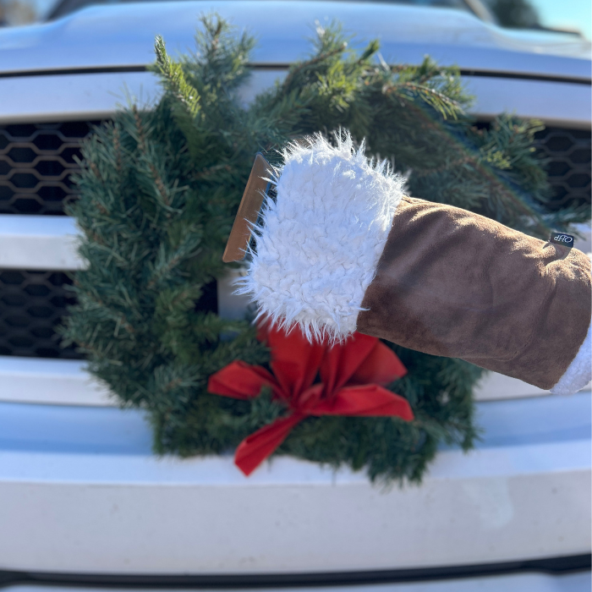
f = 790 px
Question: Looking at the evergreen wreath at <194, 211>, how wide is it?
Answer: 61.5 cm

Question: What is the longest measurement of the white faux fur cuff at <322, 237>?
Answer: 16.7 cm

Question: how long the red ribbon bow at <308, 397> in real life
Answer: 25.3 cm

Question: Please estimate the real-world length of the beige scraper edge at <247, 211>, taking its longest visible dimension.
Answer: 9.7 cm

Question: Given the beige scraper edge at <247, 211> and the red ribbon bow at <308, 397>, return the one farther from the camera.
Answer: the red ribbon bow

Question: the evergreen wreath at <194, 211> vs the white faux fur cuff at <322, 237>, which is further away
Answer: the evergreen wreath

